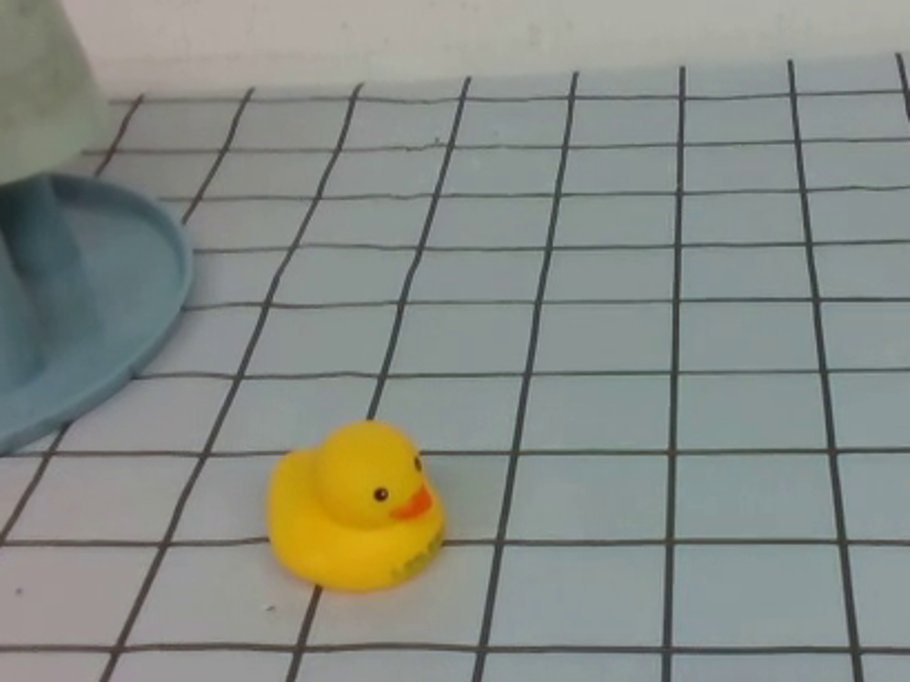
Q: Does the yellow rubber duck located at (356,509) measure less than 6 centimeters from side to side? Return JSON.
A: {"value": true}
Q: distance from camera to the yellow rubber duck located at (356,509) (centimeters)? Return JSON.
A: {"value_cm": 29.5}
